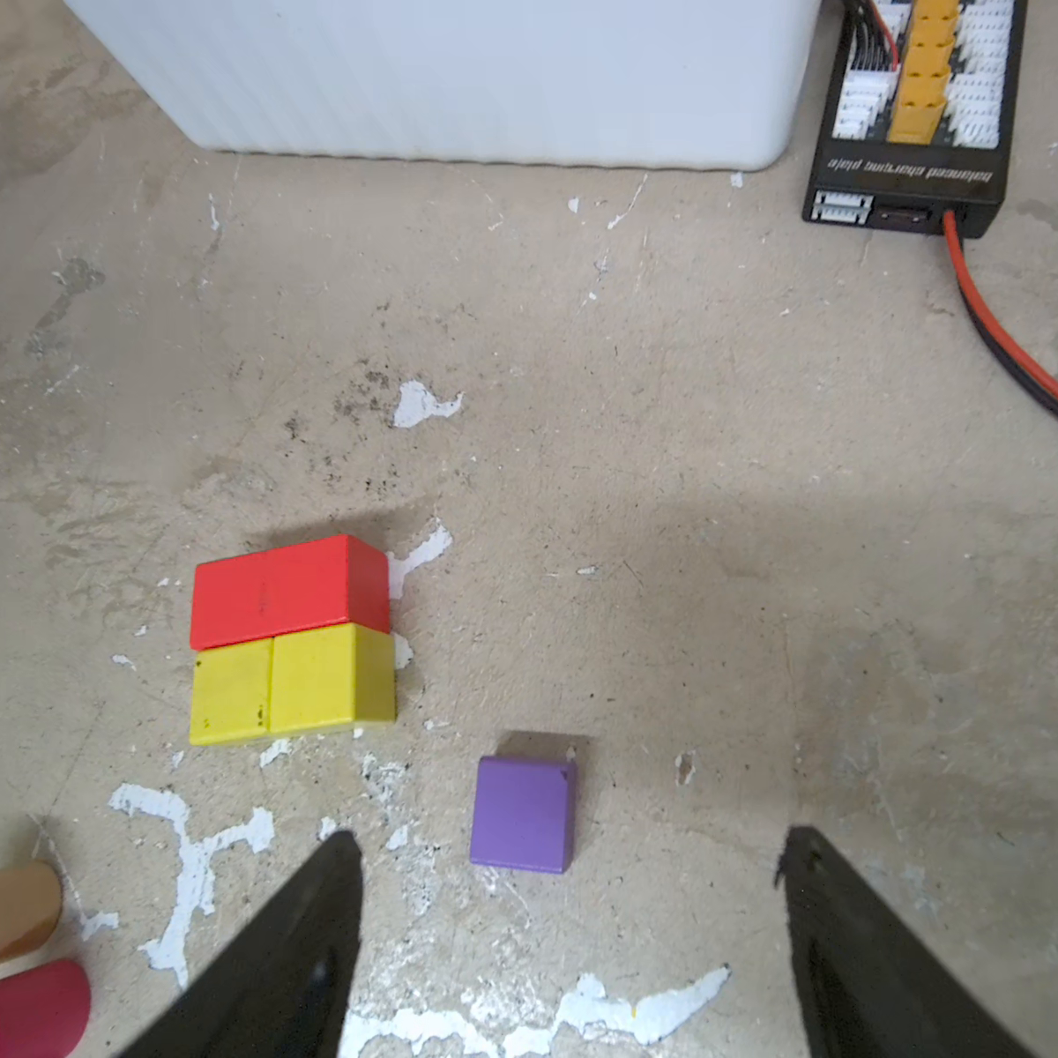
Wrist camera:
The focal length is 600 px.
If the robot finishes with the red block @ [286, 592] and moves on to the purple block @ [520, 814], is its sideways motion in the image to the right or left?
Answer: right
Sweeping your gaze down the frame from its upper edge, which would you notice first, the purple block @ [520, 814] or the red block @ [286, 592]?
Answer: the red block
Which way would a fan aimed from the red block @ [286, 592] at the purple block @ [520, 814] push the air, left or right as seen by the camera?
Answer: right
